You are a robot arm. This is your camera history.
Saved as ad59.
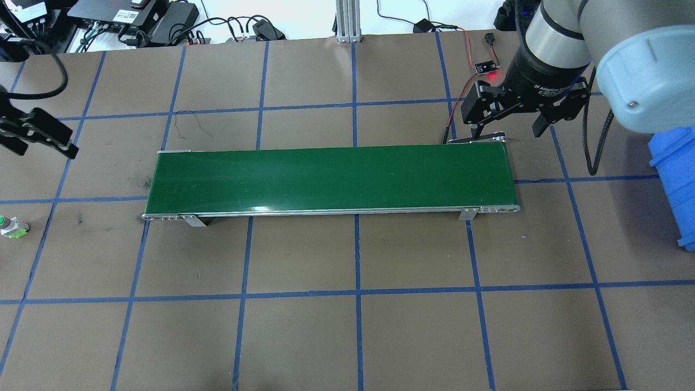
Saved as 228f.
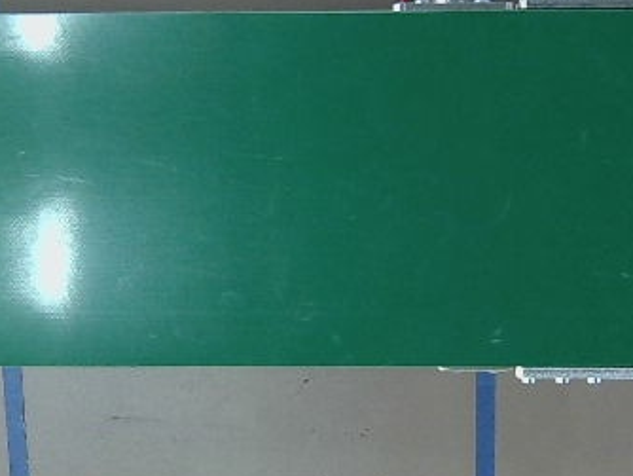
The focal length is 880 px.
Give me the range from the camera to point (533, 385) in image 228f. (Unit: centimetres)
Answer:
43.8
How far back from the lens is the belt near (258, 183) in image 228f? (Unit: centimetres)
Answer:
38.1
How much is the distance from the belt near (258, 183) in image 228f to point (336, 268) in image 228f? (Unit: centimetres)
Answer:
4.9
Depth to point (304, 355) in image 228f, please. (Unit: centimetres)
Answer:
38.6
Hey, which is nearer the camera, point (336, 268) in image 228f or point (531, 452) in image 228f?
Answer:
point (336, 268) in image 228f
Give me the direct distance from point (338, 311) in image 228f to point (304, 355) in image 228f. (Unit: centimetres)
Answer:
2.5
